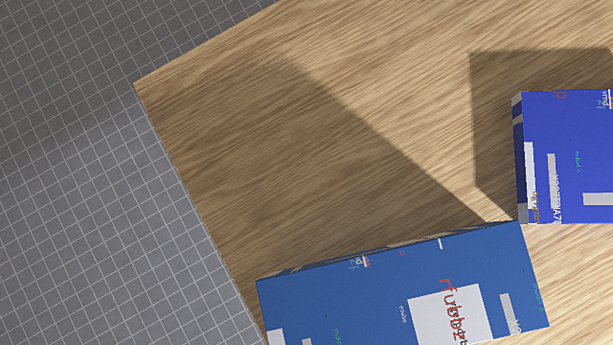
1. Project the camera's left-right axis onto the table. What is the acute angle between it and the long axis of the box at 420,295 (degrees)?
13
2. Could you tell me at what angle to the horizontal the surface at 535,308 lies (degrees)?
0
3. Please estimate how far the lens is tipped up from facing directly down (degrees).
8
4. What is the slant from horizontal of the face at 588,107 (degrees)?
0
